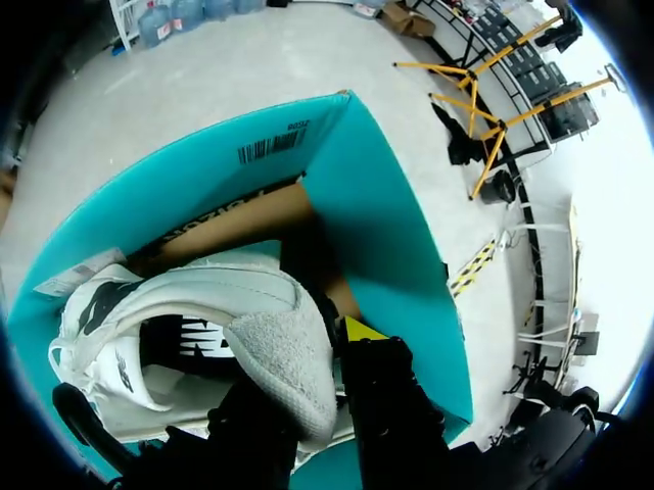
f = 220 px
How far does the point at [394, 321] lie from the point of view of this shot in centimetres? 17.2 cm.
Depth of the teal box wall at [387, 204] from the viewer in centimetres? 11.9 cm.
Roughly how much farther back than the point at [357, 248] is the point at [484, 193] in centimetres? 123.9 cm.
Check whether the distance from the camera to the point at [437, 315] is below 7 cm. No.
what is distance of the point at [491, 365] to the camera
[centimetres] 144.2 cm.
